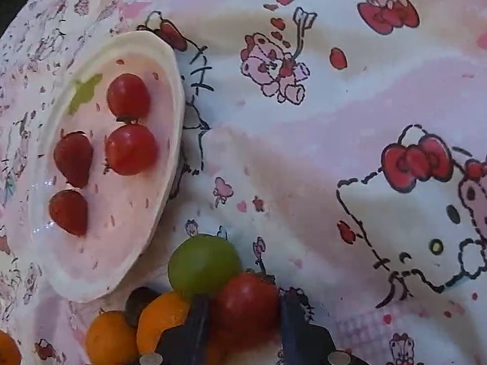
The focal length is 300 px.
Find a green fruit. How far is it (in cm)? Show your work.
Location: (203, 262)
Endpoints: (176, 291), (227, 241)
Apparent span = sqrt((227 - 176)**2 + (291 - 241)**2) = 71 px
Actual span ~ 3.3 cm
Depth = focal length * actual span / apparent span = 300 * 3.3 / 71 = 13.9 cm
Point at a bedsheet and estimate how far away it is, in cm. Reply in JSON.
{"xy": [417, 125], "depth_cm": 8.3}
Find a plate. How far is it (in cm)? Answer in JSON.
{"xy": [84, 269], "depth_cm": 20.2}
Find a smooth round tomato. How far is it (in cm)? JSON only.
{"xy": [245, 313], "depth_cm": 10.9}
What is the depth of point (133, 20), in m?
0.171
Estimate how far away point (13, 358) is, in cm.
16.9
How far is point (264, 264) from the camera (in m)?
0.132
